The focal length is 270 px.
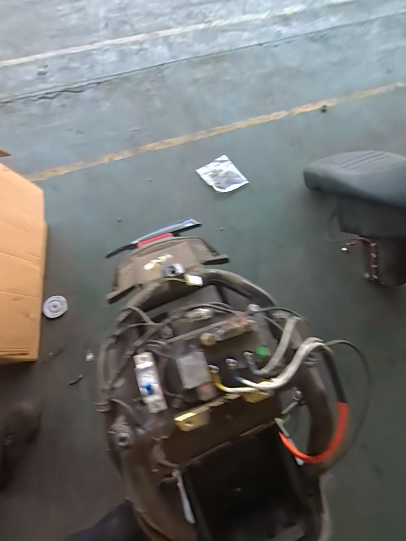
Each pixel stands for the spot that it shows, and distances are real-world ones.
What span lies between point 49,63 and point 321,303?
5.854 feet

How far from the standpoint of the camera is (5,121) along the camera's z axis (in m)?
1.264

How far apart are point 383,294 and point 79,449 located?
1.304 metres

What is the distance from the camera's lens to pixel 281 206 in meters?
1.260

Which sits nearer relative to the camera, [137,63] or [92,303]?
[92,303]

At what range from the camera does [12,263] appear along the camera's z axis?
0.788 m

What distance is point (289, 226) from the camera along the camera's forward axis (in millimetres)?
1236

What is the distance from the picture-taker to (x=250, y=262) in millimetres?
1246

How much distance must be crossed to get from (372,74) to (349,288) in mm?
1262

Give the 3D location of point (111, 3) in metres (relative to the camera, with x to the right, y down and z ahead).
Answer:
(-0.539, -1.574, 1.582)

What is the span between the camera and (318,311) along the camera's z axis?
1217 millimetres

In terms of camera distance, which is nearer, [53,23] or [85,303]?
[85,303]

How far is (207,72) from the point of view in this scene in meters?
1.519

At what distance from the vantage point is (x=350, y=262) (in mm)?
1161

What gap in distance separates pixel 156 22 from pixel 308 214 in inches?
56.88

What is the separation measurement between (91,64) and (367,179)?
4.893 feet

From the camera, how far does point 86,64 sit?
1425mm

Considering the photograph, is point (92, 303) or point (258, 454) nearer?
point (258, 454)

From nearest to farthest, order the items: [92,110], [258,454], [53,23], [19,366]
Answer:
[258,454], [19,366], [92,110], [53,23]

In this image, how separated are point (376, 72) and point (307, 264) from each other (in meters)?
1.230

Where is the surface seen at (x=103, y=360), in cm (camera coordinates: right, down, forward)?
(-15.4, 13.9, 41.6)

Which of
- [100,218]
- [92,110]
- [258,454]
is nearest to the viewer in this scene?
[258,454]

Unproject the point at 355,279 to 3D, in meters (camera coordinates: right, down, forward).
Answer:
(0.657, 0.040, 1.160)
